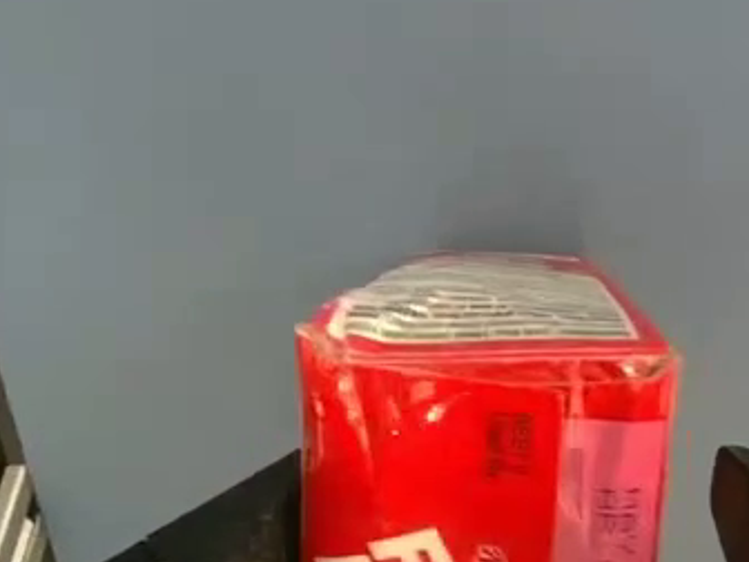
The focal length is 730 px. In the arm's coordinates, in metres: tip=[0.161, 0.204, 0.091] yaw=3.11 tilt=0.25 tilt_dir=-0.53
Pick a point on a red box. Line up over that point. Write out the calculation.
Red box: pixel (478, 522)
Going straight down, the gripper lands at: (534, 484)
Offset right in the picture ≈ -0.002 m
Offset up in the picture ≈ 0.008 m, after correcting for the viewing angle (in raw pixels, the point is below the landing spot)
Picture right, in the arm's axes = (cos(yaw), sin(yaw)) = (cos(3.11), sin(3.11)) = (-1.000, 0.032)
Picture up, in the arm's axes = (-sin(yaw), cos(yaw)) = (-0.032, -1.000)
Move = offset right * picture right + offset up * picture up = -0.002 * (-1.000, 0.032) + 0.008 * (-0.032, -1.000) = (0.002, -0.008) m
Target = tip + move = (0.161, 0.204) + (0.002, -0.008) = (0.163, 0.196) m
Distance to move = sqrt(0.002^2 + (-0.008)^2) = 0.008 m
Lined up before the move (within 0.02 m)? 0.008 < 0.02, so yes
